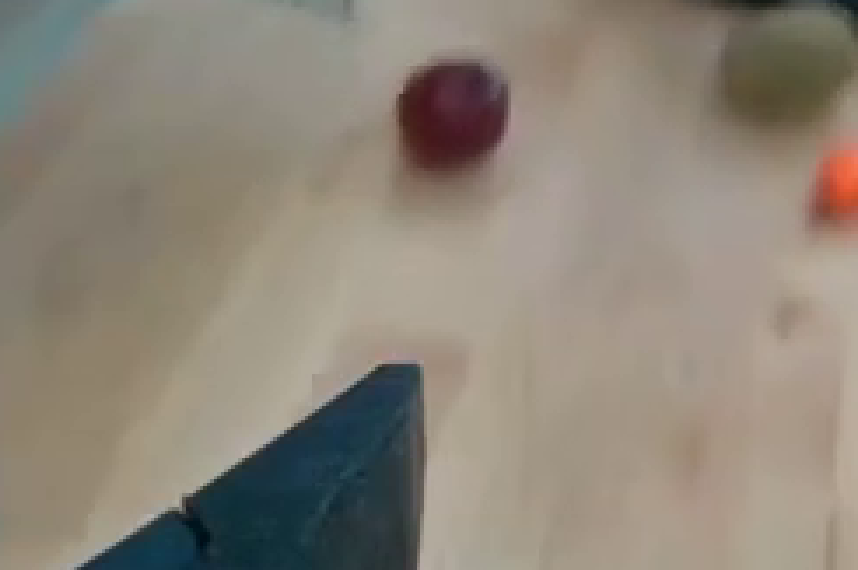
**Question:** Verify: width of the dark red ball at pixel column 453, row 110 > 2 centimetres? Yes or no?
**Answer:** yes

